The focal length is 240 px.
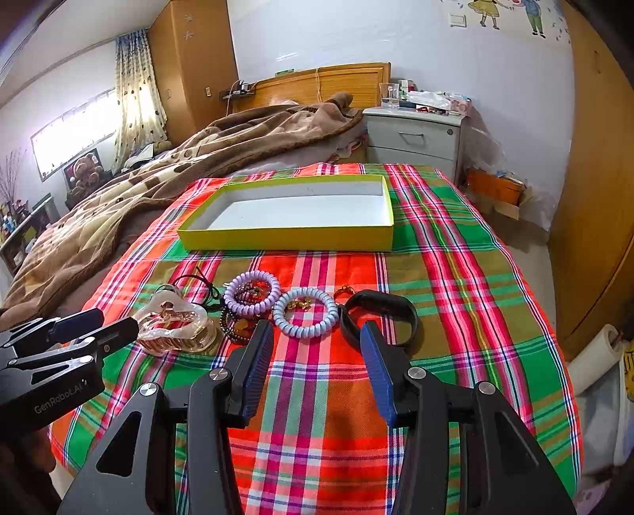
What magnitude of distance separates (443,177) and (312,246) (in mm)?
328

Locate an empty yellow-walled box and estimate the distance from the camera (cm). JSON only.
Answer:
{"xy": [285, 240], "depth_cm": 26.9}

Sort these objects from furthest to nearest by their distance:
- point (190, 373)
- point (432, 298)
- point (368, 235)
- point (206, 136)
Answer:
point (206, 136) > point (368, 235) > point (432, 298) > point (190, 373)

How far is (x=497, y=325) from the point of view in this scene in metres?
0.168

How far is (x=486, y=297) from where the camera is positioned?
0.637 feet

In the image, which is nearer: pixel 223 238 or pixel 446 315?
pixel 446 315

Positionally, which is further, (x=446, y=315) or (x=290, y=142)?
(x=290, y=142)

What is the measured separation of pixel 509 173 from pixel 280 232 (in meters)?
1.216

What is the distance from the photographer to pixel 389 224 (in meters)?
0.257

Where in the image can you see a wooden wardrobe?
(594, 198)

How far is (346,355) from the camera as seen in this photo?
0.573ft

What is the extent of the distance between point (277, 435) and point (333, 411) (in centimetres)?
4.1

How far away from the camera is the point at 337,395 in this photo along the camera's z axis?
15.1 cm

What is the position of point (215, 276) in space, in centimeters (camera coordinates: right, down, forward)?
(-11.3, 1.2, 26.2)

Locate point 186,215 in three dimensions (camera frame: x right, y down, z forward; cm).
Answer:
(-24.3, -9.5, 40.9)

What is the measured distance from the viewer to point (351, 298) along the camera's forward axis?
198mm

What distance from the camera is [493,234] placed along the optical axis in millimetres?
264

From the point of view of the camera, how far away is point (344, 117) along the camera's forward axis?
888mm

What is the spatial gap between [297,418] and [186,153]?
126.7cm

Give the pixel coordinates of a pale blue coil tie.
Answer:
(304, 313)

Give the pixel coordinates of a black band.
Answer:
[380, 317]

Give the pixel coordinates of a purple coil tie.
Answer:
[251, 299]
